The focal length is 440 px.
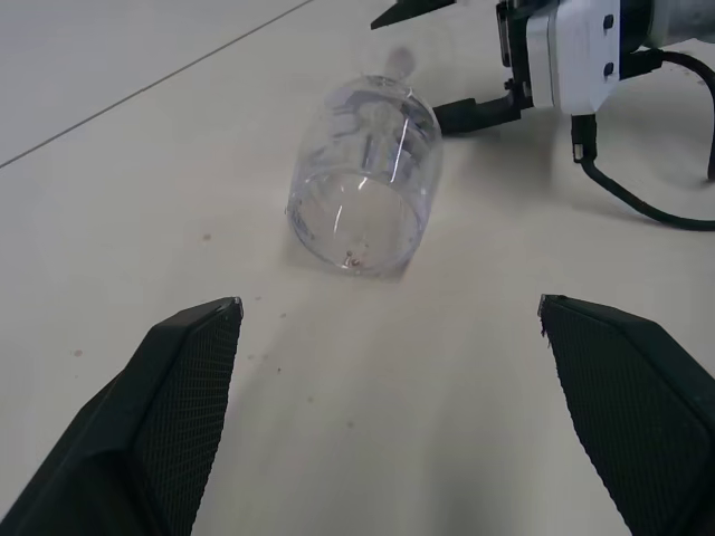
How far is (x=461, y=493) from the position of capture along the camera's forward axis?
0.460 feet

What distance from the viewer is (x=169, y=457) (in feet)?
0.211

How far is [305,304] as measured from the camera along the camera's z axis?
19.2 cm

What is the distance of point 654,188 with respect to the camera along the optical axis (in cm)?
23.4

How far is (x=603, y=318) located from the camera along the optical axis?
0.080 meters

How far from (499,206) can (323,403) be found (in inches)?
5.48

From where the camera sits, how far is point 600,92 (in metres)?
0.189

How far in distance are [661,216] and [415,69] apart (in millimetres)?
196

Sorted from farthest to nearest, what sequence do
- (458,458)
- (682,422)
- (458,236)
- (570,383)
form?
(458,236) → (458,458) → (570,383) → (682,422)

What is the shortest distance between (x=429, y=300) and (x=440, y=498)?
0.264 ft

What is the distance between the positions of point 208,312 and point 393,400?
0.311 ft

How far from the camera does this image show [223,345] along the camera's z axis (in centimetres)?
9.2

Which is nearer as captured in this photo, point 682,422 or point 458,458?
point 682,422

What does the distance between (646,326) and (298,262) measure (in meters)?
0.154

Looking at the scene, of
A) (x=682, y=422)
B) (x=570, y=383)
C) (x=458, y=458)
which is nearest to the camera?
(x=682, y=422)

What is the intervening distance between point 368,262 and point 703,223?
0.547 feet

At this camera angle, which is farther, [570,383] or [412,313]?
[412,313]

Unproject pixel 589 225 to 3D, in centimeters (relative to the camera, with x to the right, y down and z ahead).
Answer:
(11.8, -2.4, 22.2)

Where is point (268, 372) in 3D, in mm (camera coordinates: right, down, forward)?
(-34, 39, 169)

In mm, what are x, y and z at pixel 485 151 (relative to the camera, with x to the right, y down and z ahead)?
(77, -72, 262)

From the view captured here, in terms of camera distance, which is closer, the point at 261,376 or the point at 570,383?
the point at 570,383

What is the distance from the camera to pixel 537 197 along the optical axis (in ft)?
0.773

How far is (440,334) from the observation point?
181 millimetres
